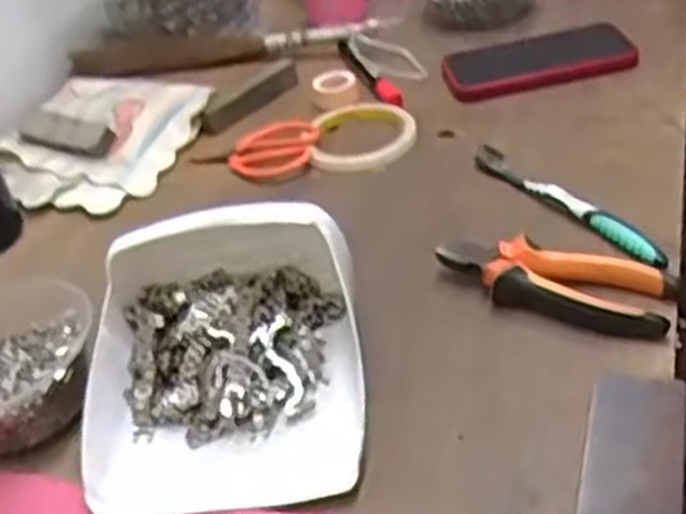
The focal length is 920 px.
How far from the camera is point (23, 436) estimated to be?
0.53m

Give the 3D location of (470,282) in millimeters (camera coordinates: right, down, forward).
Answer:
(83, 17, 593)

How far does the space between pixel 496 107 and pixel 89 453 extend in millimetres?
453

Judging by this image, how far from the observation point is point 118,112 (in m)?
0.82

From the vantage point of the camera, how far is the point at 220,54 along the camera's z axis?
950 millimetres

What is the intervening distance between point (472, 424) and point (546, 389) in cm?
5.1

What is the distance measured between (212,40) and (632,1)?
424mm

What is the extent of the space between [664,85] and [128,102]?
1.523 ft

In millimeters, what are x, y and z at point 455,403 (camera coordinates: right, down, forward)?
(64, 83, 518)

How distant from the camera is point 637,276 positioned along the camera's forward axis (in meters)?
0.56

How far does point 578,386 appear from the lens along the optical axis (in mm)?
516

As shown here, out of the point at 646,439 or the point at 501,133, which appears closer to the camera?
the point at 646,439

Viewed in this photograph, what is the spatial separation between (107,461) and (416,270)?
0.24m

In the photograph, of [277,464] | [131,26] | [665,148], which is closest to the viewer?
[277,464]

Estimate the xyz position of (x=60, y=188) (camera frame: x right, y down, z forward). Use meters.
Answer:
(-0.235, -0.057, 0.776)

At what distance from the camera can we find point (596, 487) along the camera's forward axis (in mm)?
449

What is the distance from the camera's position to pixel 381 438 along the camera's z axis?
1.620 feet

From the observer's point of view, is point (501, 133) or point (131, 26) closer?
point (501, 133)

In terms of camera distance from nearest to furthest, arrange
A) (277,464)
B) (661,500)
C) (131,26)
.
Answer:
(661,500), (277,464), (131,26)

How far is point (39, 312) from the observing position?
1.940ft

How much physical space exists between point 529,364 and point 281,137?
0.33 metres

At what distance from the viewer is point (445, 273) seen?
0.60m
